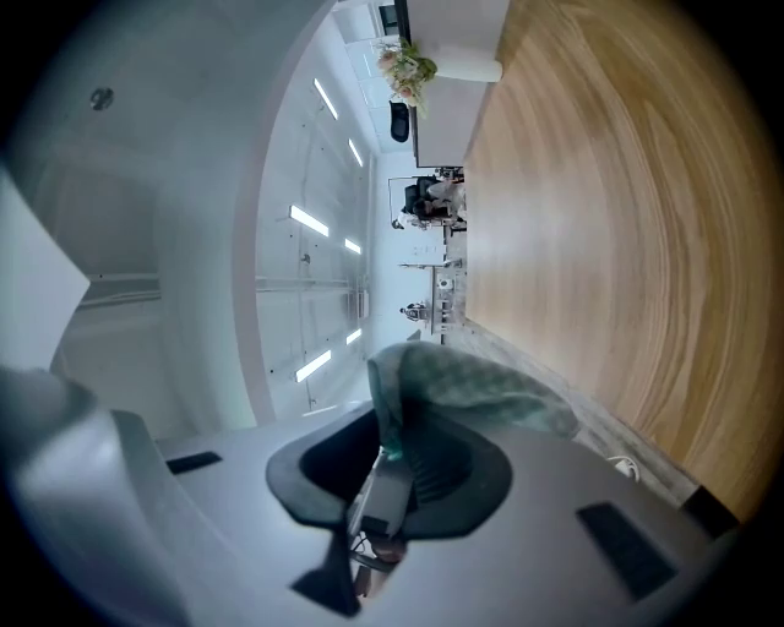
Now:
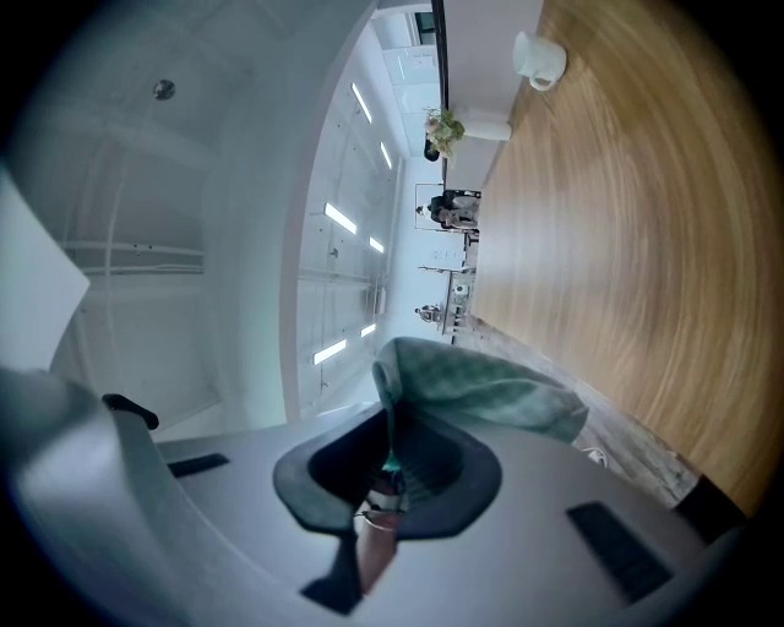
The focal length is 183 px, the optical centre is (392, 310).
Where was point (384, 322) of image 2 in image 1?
[369, 326]
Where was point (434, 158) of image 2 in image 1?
[404, 138]
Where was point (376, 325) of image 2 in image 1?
[362, 329]
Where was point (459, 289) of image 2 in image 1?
[444, 284]
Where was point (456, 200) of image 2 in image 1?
[431, 189]
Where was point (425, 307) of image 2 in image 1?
[410, 306]
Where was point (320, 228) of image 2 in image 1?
[290, 234]
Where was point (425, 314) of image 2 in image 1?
[411, 312]
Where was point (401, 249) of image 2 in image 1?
[379, 248]
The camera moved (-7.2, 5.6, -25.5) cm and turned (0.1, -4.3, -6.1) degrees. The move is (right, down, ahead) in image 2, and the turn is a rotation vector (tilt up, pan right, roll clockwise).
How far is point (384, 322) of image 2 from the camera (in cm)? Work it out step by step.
In image 1: (369, 326)
Lens distortion: small
With the camera's turn undone = (369, 326) rotated by (-0.1, 4.3, 6.1) degrees = (381, 324)
Parallax in x = 381 − 384 = -3 px, too small to triangulate
Depth by eye ≈ 573.4 cm
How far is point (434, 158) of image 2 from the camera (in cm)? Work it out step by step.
In image 1: (404, 138)
Lens distortion: too large to triangulate
Depth by eye ≈ 132.5 cm
